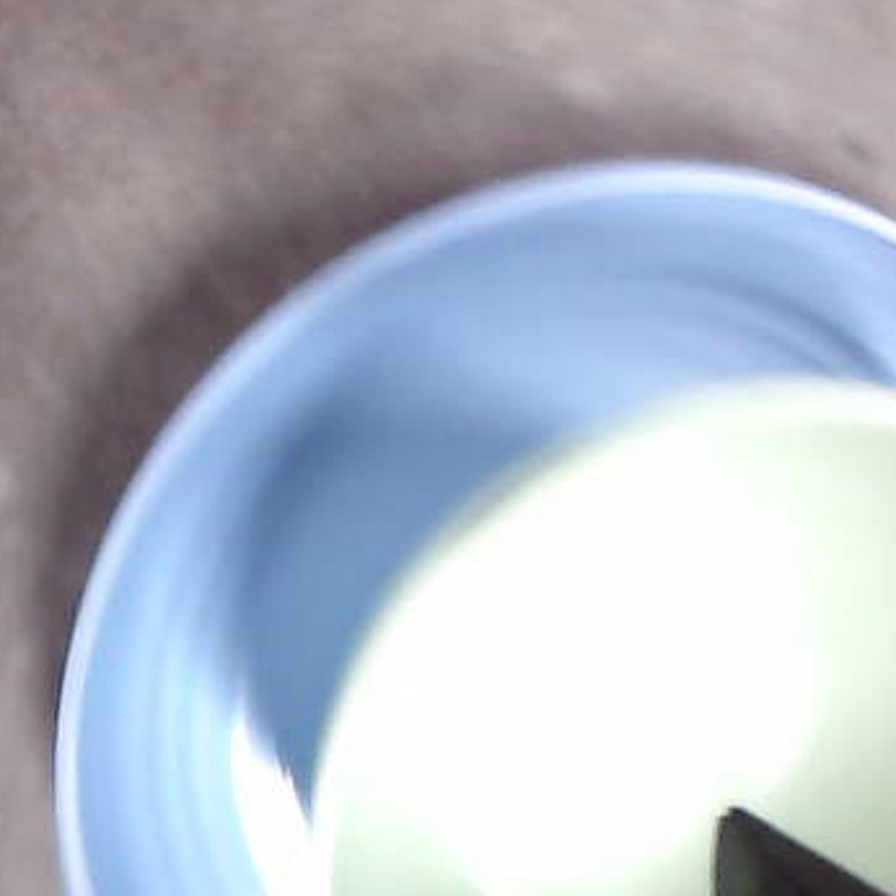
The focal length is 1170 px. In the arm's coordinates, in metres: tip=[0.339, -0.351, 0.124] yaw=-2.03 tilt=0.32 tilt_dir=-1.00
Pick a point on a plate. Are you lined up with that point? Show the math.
Plate: pixel (260, 539)
Spot straight below the gripper: (277, 686)
Error right in the image ≈ -0.003 m
Error up in the image ≈ 0.028 m
Image right, in the arm's axes = (cos(yaw), sin(yaw)) = (cos(-2.03), sin(-2.03)) = (-0.443, -0.896)
Image up, in the arm's axes = (-sin(yaw), cos(yaw)) = (0.896, -0.443)
Move = error right × image right + error up × image up = -0.003 × (-0.443, -0.896) + 0.028 × (0.896, -0.443) = (0.026, -0.010) m
Target = tip + move = (0.339, -0.351) + (0.026, -0.010) = (0.365, -0.361) m
Distance to move = √(0.026² + (-0.010)²) = 0.028 m
Lined up (within 0.02 m)? 0.028 ≥ 0.02, so no
